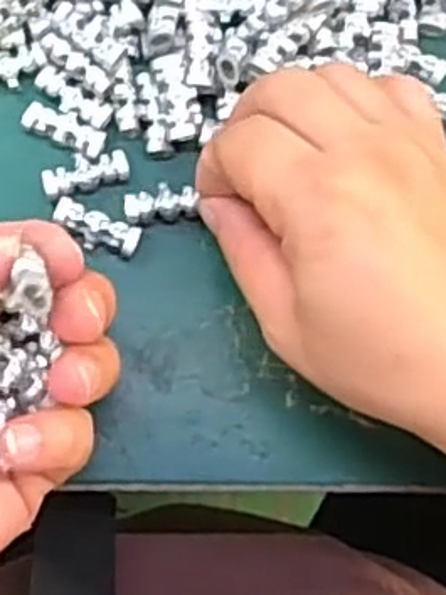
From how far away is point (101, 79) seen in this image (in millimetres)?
323

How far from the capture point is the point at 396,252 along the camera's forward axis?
25.7cm

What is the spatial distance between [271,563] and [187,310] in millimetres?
114

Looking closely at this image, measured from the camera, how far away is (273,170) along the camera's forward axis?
26.7 centimetres

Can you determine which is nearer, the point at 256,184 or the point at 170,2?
the point at 256,184

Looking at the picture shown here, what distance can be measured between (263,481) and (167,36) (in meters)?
0.15

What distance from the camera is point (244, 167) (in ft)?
0.90

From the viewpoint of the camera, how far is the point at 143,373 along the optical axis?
1.041 ft

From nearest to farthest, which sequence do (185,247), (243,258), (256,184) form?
1. (256,184)
2. (243,258)
3. (185,247)

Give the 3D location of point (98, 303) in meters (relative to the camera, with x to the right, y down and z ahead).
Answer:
(-0.035, 0.002, 0.268)

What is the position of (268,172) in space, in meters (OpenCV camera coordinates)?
(0.013, -0.035, 0.268)

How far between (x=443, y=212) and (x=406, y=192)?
14 millimetres

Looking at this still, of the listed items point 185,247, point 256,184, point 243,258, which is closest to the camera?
point 256,184

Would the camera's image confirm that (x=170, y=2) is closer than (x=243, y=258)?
No

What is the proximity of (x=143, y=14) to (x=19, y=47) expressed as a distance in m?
0.05

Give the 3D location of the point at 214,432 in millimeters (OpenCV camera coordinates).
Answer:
(-3, 42, 316)

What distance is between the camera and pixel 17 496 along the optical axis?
0.891 feet

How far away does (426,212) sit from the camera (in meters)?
0.27

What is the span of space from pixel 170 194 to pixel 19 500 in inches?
4.39

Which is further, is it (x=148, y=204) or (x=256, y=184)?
(x=148, y=204)

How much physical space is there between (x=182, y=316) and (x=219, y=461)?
0.05m

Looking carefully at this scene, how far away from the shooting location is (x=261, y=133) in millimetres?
279

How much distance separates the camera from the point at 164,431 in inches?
12.37
